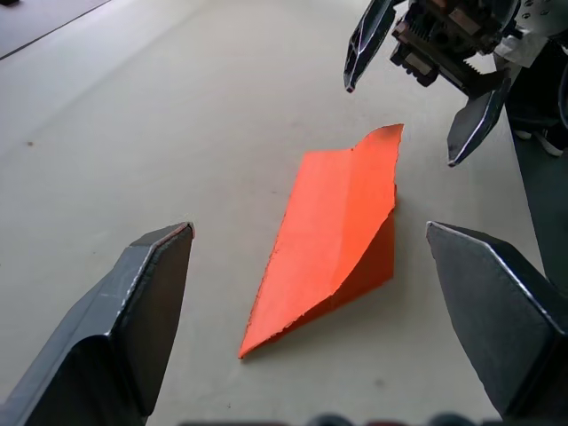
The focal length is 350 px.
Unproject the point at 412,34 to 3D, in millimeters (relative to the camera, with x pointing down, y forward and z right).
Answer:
(-109, 213, 79)

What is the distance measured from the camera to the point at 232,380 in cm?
15.0

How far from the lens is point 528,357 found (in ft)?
0.202

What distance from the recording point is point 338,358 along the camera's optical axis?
16.7 centimetres

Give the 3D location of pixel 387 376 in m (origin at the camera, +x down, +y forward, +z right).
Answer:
(0.079, 0.167, 0.050)

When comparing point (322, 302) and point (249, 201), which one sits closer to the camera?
point (322, 302)

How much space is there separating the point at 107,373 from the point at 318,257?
0.433 ft

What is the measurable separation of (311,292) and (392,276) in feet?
0.198

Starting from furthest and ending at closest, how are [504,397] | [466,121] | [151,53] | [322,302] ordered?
[151,53] → [466,121] → [322,302] → [504,397]

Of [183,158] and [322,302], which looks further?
[183,158]

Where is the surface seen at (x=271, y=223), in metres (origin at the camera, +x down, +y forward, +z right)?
(0.007, 0.207, -0.008)

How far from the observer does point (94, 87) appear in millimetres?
236

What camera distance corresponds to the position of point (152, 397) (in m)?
0.069

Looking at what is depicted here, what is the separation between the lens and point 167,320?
78 millimetres

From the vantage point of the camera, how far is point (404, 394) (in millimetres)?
163

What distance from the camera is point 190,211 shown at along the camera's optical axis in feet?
0.648

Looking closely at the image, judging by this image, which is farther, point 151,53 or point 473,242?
point 151,53

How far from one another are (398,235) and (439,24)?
13.0 centimetres

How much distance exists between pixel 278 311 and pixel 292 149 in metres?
0.124

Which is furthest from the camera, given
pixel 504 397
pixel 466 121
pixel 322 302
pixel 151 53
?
pixel 151 53

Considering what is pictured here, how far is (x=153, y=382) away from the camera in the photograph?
0.071 meters

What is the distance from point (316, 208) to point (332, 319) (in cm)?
6.5

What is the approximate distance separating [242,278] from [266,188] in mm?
66
